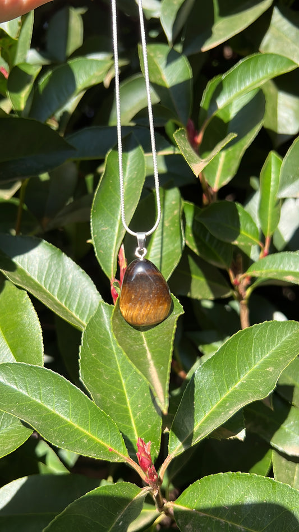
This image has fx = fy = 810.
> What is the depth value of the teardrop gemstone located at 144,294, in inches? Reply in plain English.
Estimated at 12.7 in.
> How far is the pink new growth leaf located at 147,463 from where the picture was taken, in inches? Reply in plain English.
The camera is 12.9 in from the pink new growth leaf located at 147,463.
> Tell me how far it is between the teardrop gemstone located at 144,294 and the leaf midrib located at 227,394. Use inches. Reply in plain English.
It's about 2.1 in.
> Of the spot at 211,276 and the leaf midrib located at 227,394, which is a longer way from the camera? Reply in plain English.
It's the spot at 211,276.
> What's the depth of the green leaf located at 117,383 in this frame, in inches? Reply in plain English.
Close to 13.7 in.
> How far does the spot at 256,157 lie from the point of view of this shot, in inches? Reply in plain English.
It's 18.6 in away.
